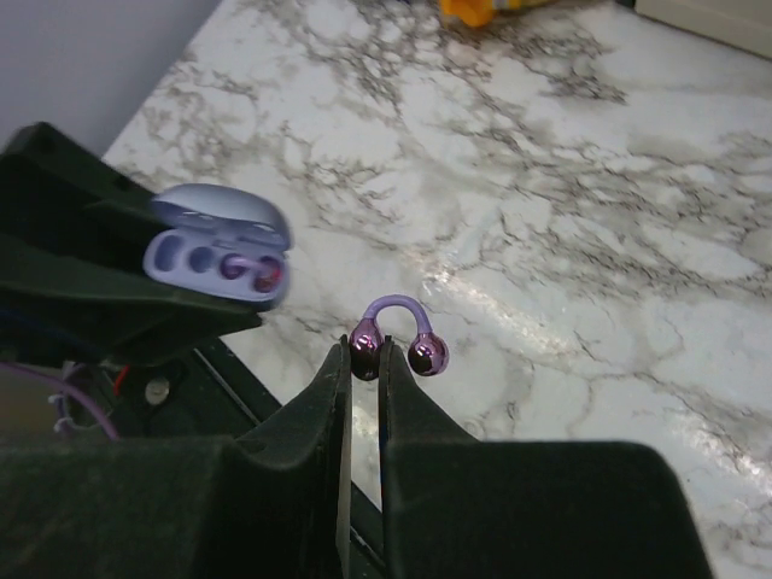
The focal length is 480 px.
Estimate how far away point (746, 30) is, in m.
0.34
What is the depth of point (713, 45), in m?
0.37
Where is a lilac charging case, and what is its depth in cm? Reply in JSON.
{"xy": [218, 222], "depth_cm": 20.1}
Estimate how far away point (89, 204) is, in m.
0.22
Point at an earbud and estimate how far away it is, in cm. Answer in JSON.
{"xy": [427, 355], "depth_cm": 14.2}
